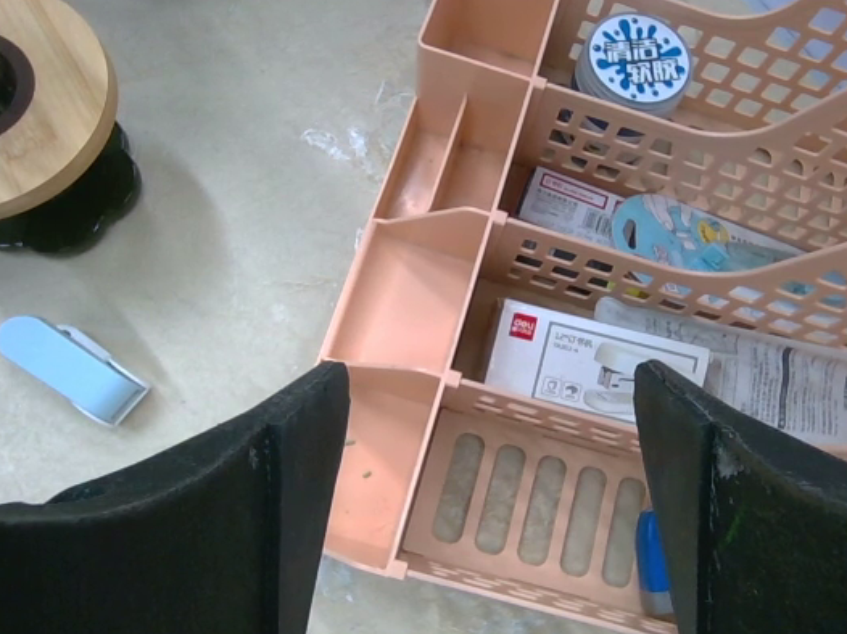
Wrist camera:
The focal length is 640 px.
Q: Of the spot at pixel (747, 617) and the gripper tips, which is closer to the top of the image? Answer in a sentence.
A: The gripper tips are closer to the top edge than the spot at pixel (747, 617).
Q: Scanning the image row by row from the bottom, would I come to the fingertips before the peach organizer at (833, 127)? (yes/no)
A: Yes.
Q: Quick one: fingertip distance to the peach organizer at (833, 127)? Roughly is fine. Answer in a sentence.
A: The gap is 0.24 metres.
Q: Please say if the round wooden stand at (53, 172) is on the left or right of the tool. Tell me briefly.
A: Left, judging by the image.
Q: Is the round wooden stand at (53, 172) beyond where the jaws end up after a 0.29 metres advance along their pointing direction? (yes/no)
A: no
